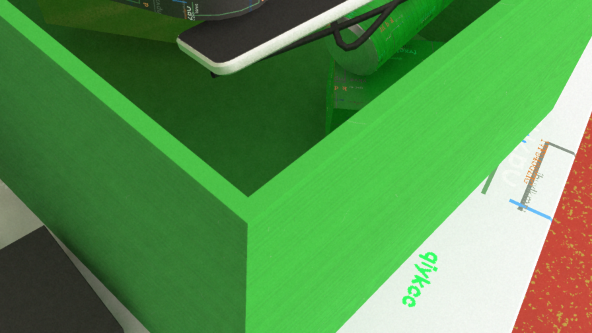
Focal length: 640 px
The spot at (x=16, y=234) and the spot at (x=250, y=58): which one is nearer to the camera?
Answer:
spot at (x=250, y=58)
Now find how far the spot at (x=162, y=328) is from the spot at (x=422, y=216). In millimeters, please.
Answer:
184
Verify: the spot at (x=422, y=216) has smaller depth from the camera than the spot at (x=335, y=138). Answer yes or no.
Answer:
no
